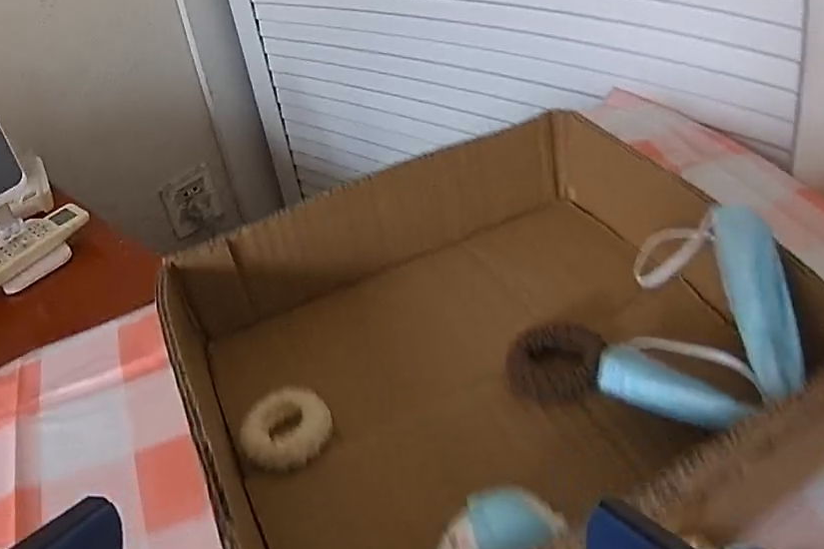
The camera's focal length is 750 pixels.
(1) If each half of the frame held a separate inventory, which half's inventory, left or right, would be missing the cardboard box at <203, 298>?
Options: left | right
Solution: right
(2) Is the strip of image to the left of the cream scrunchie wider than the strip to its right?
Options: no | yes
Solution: no
